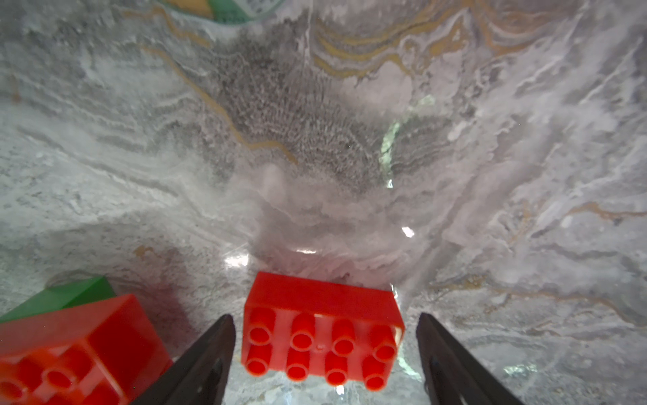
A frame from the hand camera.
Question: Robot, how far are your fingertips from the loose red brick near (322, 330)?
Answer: approximately 0.7 cm

